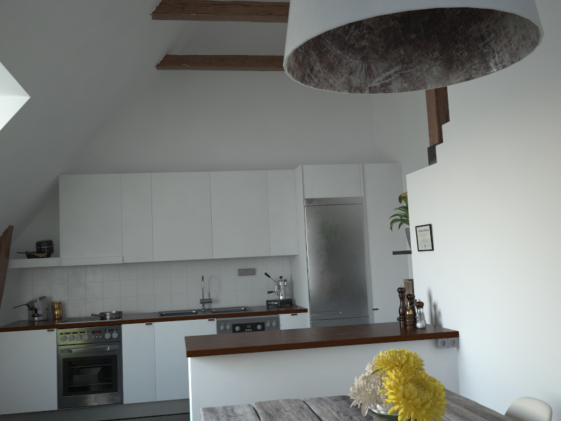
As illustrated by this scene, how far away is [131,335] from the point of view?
5.62 m

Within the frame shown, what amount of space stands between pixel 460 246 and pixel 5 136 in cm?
312

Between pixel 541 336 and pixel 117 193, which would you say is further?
pixel 117 193

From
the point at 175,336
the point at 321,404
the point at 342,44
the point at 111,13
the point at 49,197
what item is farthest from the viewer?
the point at 49,197

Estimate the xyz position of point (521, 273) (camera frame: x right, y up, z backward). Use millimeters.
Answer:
(1221, -321, -3033)

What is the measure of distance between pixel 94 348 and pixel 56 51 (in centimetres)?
287

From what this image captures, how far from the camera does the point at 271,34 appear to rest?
22.7 ft

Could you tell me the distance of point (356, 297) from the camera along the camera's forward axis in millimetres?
5997

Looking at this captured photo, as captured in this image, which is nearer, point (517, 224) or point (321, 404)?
point (321, 404)

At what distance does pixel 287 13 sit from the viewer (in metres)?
5.10

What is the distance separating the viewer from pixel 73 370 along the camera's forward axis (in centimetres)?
550

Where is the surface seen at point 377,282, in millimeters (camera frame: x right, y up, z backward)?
(984, -734, -6080)

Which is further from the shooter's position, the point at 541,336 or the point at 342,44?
the point at 541,336

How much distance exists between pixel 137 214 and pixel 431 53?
14.9 ft

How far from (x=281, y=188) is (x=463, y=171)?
9.55 ft

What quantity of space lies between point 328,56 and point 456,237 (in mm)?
2121

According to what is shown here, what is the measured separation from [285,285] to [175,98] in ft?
7.94

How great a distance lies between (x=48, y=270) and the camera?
624cm

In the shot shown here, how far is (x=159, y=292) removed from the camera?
6.42 m

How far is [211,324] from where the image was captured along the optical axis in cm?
576

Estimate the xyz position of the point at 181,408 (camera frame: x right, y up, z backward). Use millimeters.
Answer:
(-946, -1888, -5687)

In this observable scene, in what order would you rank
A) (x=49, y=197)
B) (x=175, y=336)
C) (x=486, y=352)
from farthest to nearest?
(x=49, y=197) → (x=175, y=336) → (x=486, y=352)

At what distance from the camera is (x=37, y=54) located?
3632mm
